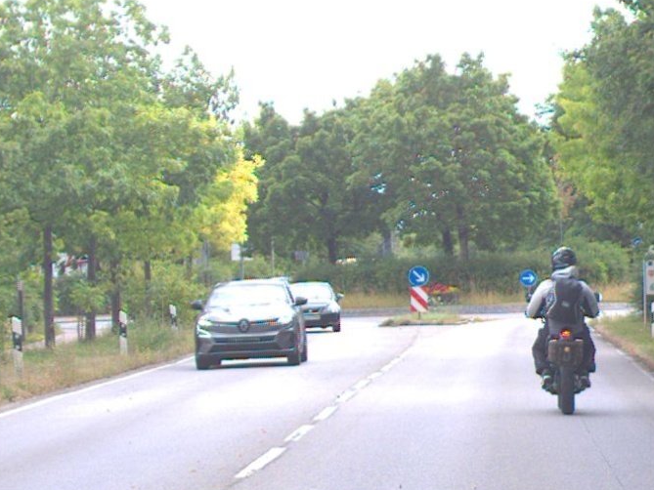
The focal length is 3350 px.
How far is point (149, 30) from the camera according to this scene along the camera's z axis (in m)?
67.6

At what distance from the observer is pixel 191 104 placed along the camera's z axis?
66.1 m

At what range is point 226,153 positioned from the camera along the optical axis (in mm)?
75798

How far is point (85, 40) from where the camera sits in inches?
2584

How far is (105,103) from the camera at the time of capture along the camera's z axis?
217ft

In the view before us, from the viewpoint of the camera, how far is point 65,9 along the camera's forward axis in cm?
6736

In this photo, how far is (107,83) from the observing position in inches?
2647

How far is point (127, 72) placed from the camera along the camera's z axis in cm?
6724
